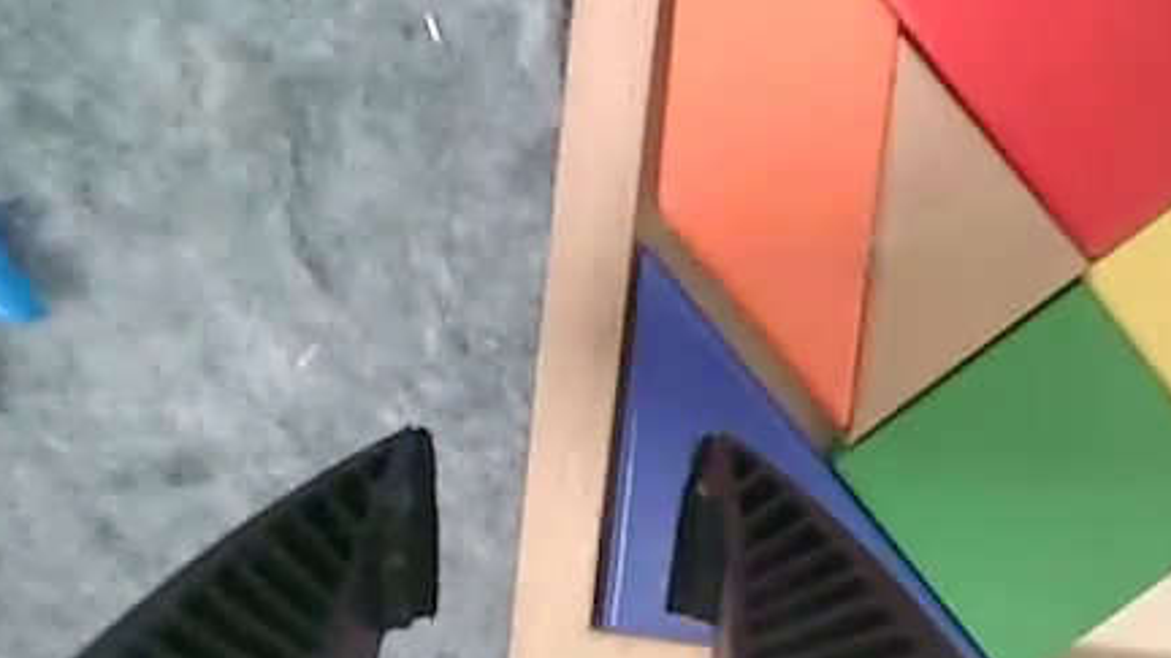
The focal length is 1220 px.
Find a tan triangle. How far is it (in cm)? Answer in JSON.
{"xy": [969, 258], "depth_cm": 14.3}
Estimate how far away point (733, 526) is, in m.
0.111
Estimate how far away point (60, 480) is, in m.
0.166
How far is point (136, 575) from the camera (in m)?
0.167
